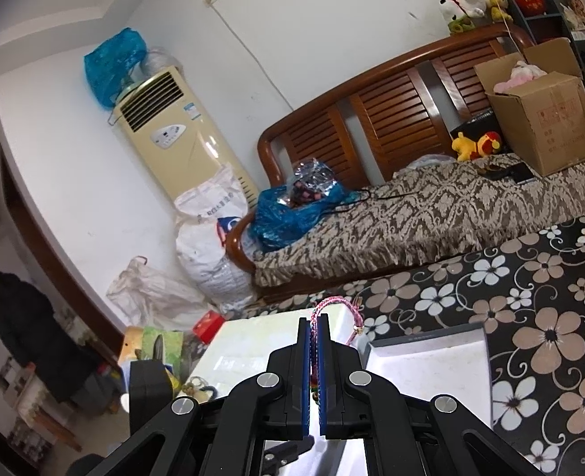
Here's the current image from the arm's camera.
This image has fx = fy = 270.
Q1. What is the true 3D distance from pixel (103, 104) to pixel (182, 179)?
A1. Approx. 0.86 m.

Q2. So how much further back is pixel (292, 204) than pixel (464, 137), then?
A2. Approx. 0.40 m.

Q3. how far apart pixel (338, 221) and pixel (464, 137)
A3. Approx. 0.69 m.

